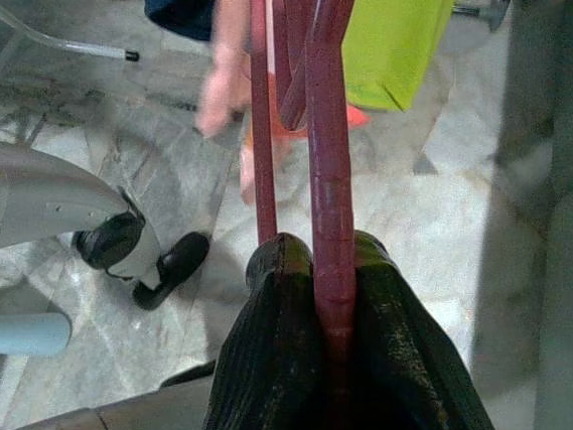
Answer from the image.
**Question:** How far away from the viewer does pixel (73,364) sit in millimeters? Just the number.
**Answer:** 776

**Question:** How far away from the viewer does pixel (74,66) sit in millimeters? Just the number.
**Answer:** 1002

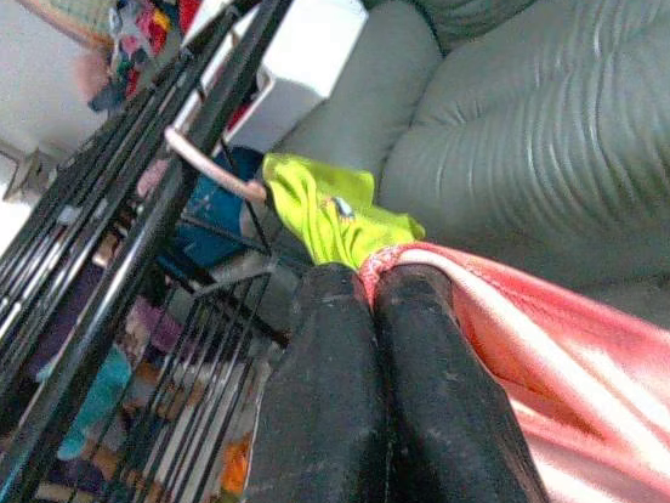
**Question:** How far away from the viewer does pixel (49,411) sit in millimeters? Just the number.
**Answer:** 224

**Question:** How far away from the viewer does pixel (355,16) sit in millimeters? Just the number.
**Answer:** 1094

